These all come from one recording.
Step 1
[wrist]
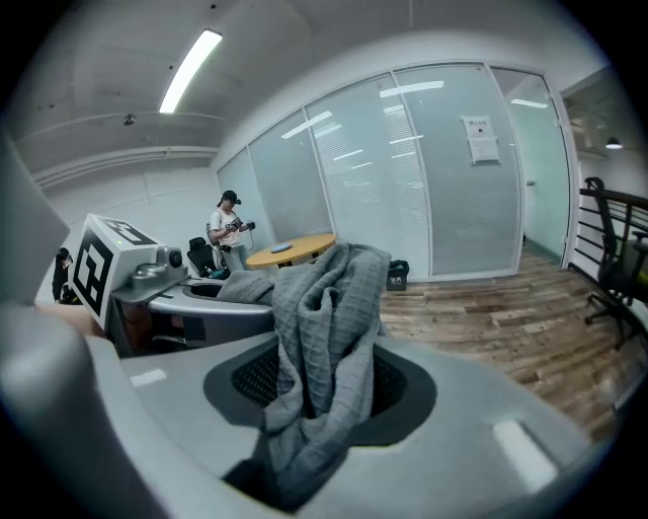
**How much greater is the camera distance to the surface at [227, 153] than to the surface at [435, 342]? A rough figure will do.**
~1.4 m

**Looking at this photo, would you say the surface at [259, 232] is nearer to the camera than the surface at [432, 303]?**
No

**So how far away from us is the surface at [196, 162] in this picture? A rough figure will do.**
~2.3 m

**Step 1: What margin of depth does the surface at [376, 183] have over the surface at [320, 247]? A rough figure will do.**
~0.2 m

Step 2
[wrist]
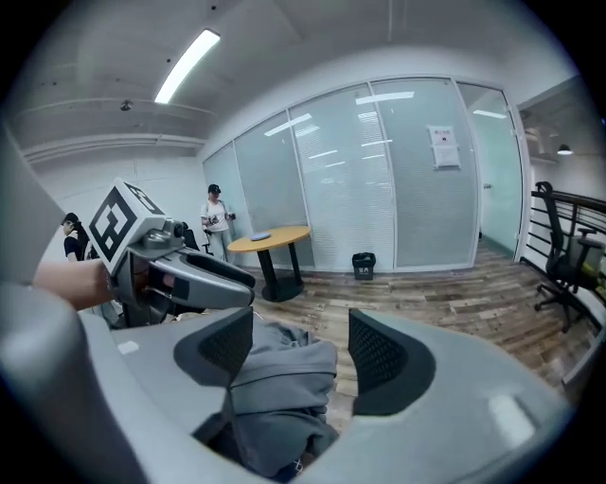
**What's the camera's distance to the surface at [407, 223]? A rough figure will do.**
~1.4 m

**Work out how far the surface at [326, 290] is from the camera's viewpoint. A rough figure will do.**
~1.6 m

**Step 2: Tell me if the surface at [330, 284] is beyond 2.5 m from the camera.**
No

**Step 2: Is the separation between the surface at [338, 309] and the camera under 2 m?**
Yes

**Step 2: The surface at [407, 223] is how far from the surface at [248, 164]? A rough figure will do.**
~2.4 m

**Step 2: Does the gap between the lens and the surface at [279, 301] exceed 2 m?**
No

